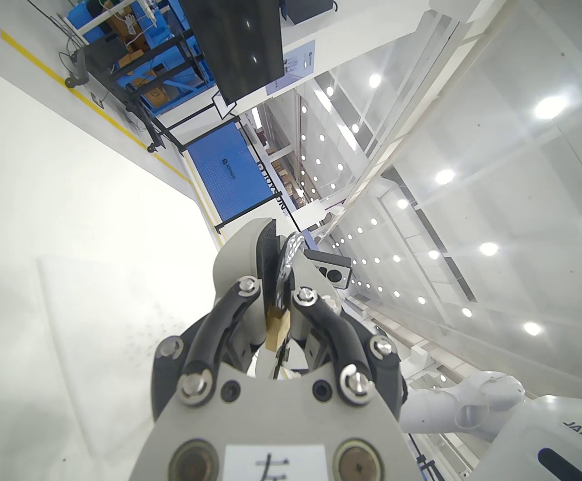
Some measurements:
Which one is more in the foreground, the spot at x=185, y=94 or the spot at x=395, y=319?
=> the spot at x=185, y=94
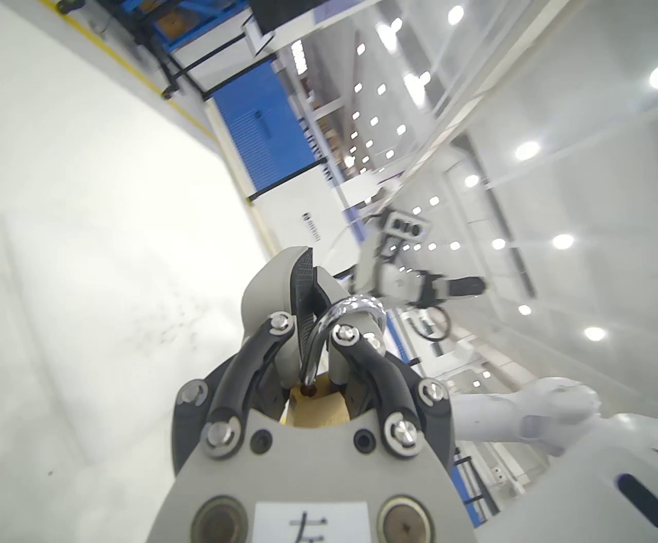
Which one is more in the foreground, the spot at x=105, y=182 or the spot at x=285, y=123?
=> the spot at x=105, y=182
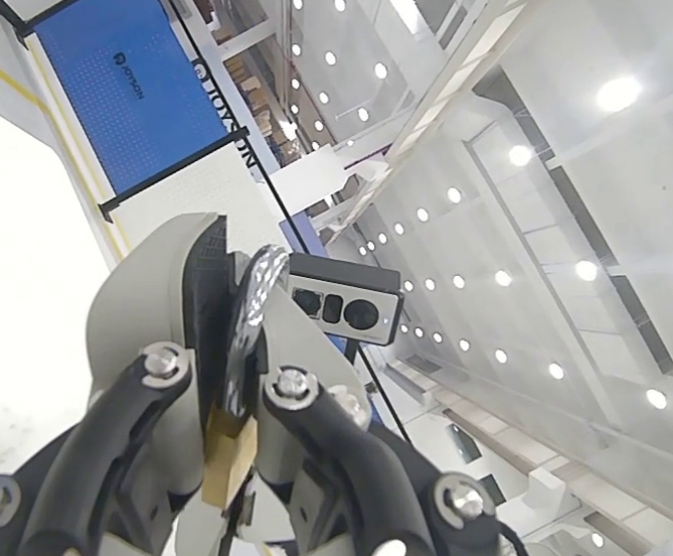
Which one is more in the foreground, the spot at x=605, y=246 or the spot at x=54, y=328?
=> the spot at x=54, y=328
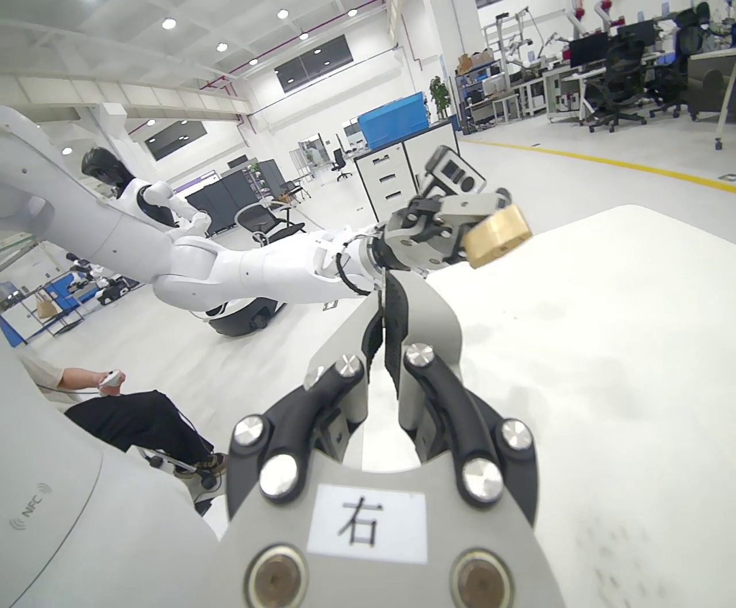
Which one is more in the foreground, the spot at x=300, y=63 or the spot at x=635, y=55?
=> the spot at x=635, y=55
